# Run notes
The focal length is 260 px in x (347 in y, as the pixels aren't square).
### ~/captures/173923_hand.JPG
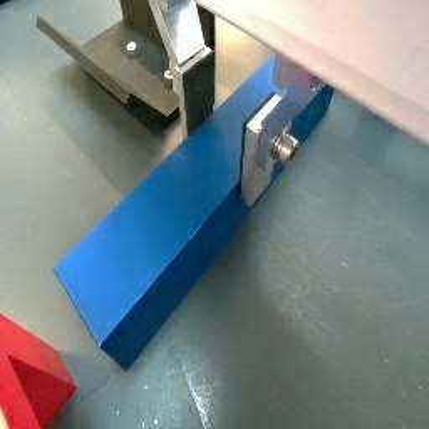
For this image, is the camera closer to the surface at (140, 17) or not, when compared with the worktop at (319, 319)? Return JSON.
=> {"result": false}
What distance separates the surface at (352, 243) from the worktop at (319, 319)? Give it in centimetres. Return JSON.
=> {"result_cm": 4.4}
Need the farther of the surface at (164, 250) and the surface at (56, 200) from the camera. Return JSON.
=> {"result": "surface at (56, 200)"}
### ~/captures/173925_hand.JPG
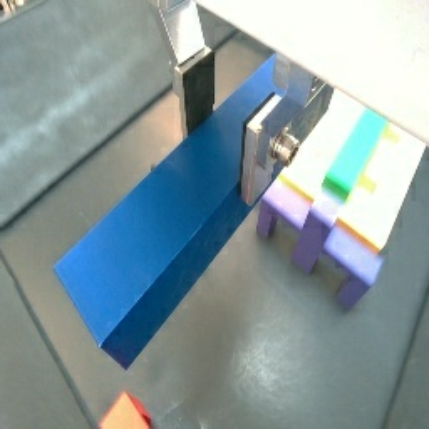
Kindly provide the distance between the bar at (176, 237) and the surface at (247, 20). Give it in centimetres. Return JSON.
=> {"result_cm": 7.1}
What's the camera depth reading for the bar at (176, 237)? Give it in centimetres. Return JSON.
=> {"result_cm": 11.9}
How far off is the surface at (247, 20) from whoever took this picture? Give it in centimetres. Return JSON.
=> {"result_cm": 7.3}
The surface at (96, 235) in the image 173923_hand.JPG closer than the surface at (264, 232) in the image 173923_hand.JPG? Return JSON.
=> {"result": true}
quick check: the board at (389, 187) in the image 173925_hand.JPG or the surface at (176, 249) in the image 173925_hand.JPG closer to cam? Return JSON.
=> {"result": "surface at (176, 249) in the image 173925_hand.JPG"}
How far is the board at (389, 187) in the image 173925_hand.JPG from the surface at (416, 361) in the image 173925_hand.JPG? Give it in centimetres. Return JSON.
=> {"result_cm": 17.6}
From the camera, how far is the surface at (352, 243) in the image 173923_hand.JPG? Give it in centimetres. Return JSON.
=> {"result_cm": 15.6}
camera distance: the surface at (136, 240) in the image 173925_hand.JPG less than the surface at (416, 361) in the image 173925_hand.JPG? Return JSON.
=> {"result": true}
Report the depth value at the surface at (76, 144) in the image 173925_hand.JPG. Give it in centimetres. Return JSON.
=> {"result_cm": 47.6}
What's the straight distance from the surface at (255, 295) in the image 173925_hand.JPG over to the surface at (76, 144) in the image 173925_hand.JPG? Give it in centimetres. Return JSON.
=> {"result_cm": 37.4}
